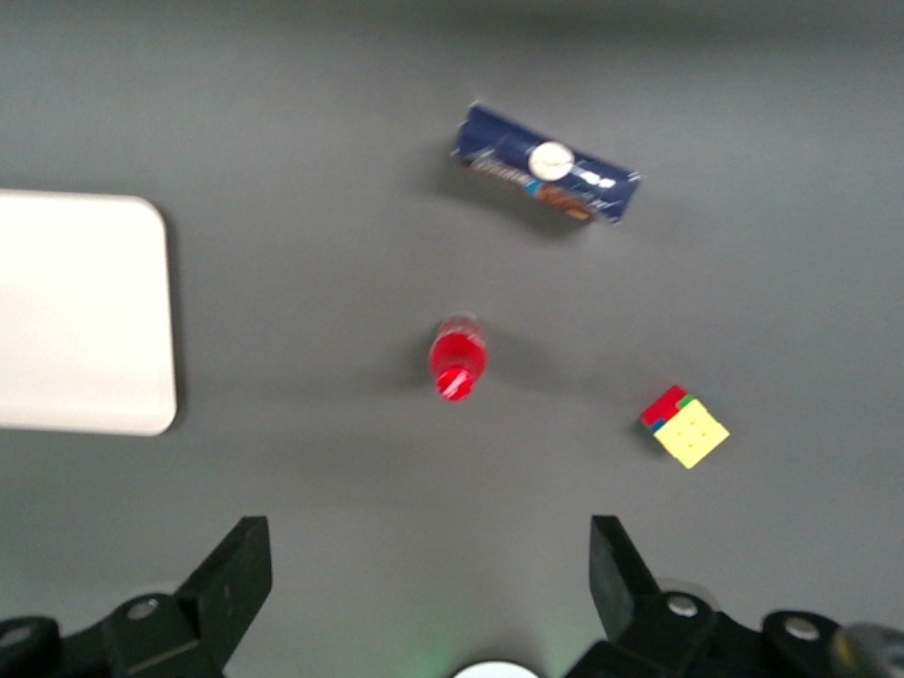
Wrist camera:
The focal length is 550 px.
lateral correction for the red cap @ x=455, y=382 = right 0.2 inches
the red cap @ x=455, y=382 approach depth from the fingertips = 10.8 inches
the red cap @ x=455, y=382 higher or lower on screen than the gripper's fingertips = higher
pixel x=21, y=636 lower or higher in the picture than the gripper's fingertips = lower
